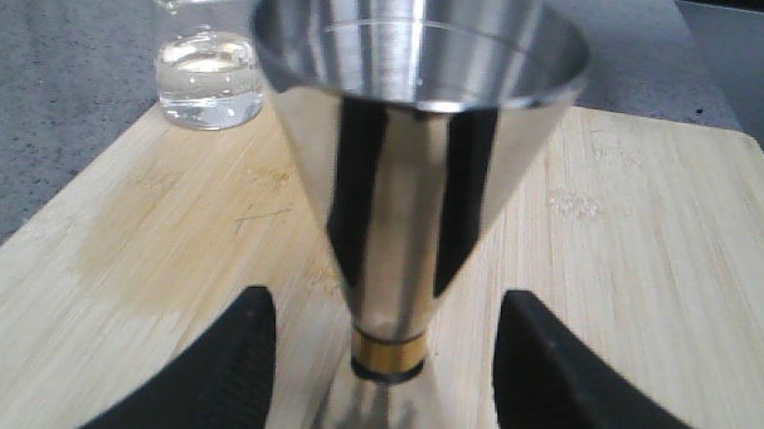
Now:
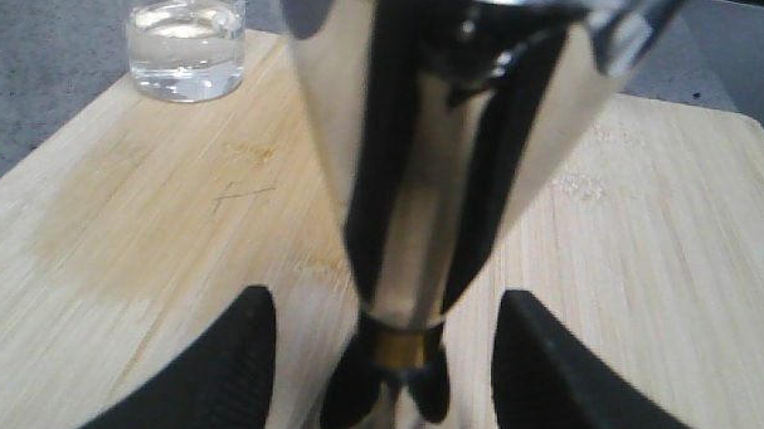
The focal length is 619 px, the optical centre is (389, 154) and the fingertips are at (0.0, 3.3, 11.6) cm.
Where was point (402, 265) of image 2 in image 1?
[382, 288]
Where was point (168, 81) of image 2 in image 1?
[193, 110]
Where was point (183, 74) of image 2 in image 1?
[207, 103]
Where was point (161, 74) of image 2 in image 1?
[188, 104]
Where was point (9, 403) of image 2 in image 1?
[61, 402]
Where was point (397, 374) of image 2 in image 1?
[387, 377]
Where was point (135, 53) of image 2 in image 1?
[163, 84]
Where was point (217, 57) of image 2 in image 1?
[238, 88]
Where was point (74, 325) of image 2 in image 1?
[115, 335]
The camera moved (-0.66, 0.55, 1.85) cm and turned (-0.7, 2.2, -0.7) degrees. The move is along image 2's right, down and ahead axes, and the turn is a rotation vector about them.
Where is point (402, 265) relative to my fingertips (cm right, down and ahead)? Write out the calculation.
Match in image 1: (382, 288)
Lens distortion: small
Corrected for the turn = (382, 288) rotated by (0.7, -2.2, 0.7) degrees = (357, 280)
Parallax in x = 357 - 402 = -45 px
Pixels from centre = 357 - 389 = -32 px
Depth = (focal length × move right - pixels from centre × move ahead) / parallax = (619 × (-0.66) - (-32) × 1.85) / (-45) = (-408.54 - (-59.2)) / (-45) = -349.34 / (-45) = 7.8 cm
Right of the camera = (x - centre x) × depth / focal length = (402 - 389) × 7.8 / 619 = 0.2 cm
Down from the camera = (y - centre y) × depth / focal length = (265 - 154) × 7.8 / 619 = 1.4 cm
From the fingertips = (right, down, depth) - fingertips = (0.2, 1.4, 7.8) - (0.0, 3.3, 11.6) = (0.2, -1.9, -3.8) cm
Would closing now pinch that exact spot? no
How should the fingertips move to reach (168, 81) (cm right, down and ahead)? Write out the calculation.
Match in image 1: (193, 110)
Lens distortion: small
Corrected for the turn = (193, 110) rotated by (0.7, -2.2, 0.7) degrees = (167, 99)
Parallax in y = 99 - 81 = 18 px
Pixels from centre = 99 - 154 = -55 px
Depth = (focal length × move down - pixels from centre × move ahead) / parallax = (619 × 0.55 - (-55) × 1.85) / 18 = (340.45 - (-101.75)) / 18 = 442.2 / 18 = 24.6 cm
Right of the camera = (x - centre x) × depth / focal length = (168 - 389) × 24.6 / 619 = -8.8 cm
Down from the camera = (y - centre y) × depth / focal length = (81 - 154) × 24.6 / 619 = -2.9 cm
From the fingertips = (right, down, depth) - fingertips = (-8.8, -2.9, 24.6) - (0.0, 3.3, 11.6) = (-8.8, -6.2, 13.0) cm
Would closing now pinch that exact spot? no
